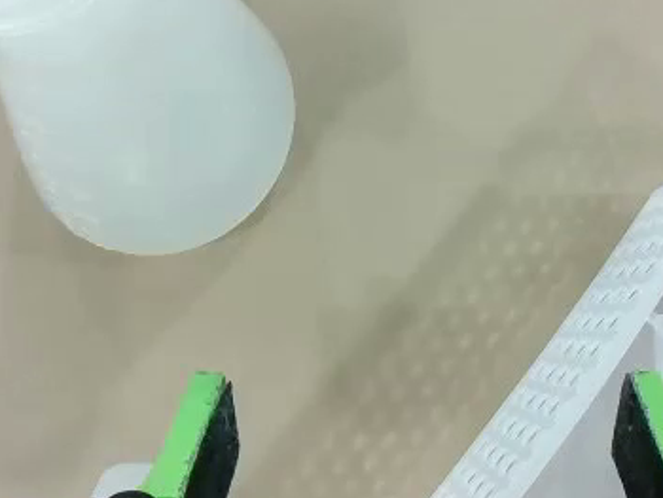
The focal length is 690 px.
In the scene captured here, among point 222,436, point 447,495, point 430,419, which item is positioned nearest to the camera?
point 222,436

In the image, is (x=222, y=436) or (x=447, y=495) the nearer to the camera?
(x=222, y=436)

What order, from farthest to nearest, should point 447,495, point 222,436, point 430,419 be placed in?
point 430,419, point 447,495, point 222,436

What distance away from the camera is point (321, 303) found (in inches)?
10.42

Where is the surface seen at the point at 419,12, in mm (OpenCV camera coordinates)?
(36, -98, 273)

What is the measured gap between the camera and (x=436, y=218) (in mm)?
269

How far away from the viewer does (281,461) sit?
26.1cm

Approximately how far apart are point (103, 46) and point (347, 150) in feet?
0.501

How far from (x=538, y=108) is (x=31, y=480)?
10.28 inches

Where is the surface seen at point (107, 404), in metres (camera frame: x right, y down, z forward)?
(-0.089, 0.061, 0.257)

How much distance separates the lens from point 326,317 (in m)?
0.265

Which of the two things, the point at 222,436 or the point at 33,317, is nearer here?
the point at 222,436

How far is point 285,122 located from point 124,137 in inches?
3.51

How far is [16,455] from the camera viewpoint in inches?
9.98

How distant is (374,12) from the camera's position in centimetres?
27.1

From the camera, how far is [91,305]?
0.259 metres

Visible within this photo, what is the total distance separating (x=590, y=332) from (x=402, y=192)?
9.1 centimetres

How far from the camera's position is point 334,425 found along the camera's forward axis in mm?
263

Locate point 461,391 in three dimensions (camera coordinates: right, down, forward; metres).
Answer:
(0.051, 0.057, 0.267)

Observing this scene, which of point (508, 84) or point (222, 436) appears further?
point (508, 84)

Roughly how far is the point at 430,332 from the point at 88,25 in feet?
0.622

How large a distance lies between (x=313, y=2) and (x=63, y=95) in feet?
0.509

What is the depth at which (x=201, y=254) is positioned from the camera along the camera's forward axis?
0.261 m
